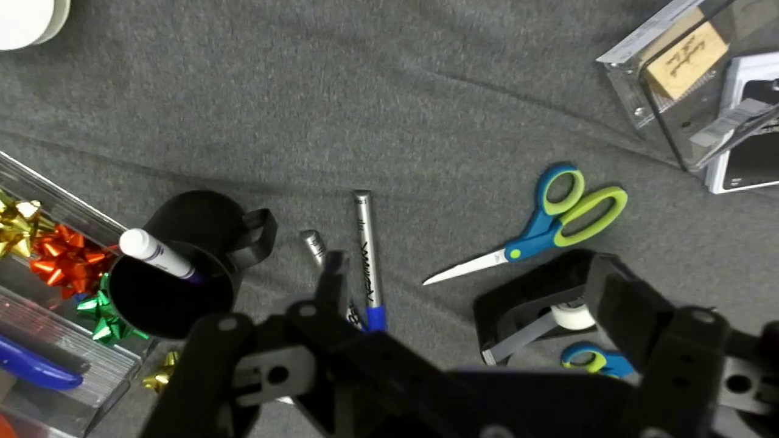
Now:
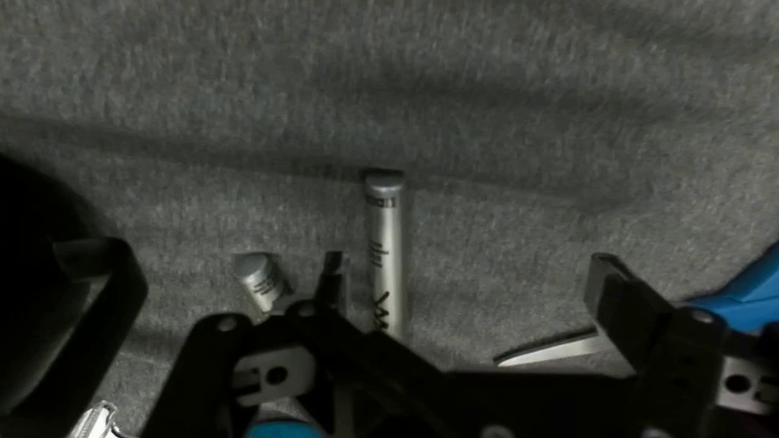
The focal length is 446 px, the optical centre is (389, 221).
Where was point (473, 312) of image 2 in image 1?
[407, 256]
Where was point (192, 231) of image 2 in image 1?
[283, 222]
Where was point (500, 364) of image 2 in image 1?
[424, 283]
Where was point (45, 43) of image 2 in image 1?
[239, 153]
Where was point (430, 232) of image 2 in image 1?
[382, 216]
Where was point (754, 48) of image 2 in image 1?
[490, 136]
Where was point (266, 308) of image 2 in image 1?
[314, 256]
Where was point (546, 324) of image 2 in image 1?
[442, 259]
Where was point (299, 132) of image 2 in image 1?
[327, 178]
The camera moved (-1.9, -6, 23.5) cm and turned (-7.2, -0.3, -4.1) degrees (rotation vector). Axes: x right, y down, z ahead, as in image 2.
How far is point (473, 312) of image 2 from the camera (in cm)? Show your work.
Match in image 1: (407, 256)
Lens distortion: small
With the camera's turn undone = (407, 256) rotated by (7.2, 0.3, 4.1) degrees = (409, 201)
Disparity in y = 201 - 312 = -111 px
Pixels from centre = 201 - 221 = -20 px
Depth = (focal length * move down - pixels from centre * move ahead) / disparity = (446 * (-6) - (-20) * 23.5) / (-111) = (-2676 - (-470)) / (-111) = -2206 / (-111) = 19.9 cm
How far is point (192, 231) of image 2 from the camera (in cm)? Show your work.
Match in image 1: (283, 222)
Lens distortion: small
With the camera's turn undone = (283, 222) rotated by (7.2, 0.3, 4.1) degrees = (287, 158)
Disparity in x = 287 - 192 = 95 px
Pixels from centre = 287 - 389 = -102 px
Depth = (focal length * move right - pixels from centre * move ahead) / disparity = (446 * (-1.9) - (-102) * 23.5) / 95 = (-847.4 - (-2397)) / 95 = 1549.6 / 95 = 16.3 cm
